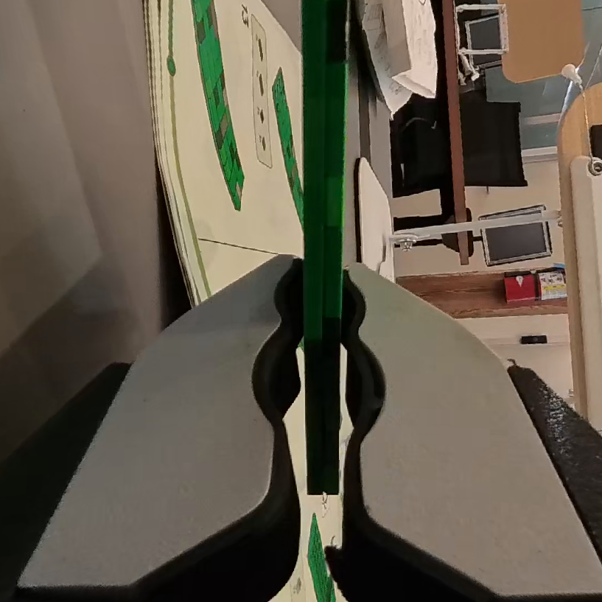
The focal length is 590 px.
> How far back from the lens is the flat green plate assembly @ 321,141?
87 millimeters
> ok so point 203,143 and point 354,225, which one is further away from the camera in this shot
point 354,225
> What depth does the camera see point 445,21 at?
1734 millimeters
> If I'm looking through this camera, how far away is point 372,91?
522 millimeters
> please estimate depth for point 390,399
87 millimeters
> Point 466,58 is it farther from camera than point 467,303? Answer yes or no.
no
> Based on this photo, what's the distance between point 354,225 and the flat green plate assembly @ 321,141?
322 millimeters
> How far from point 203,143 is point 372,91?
383 millimeters
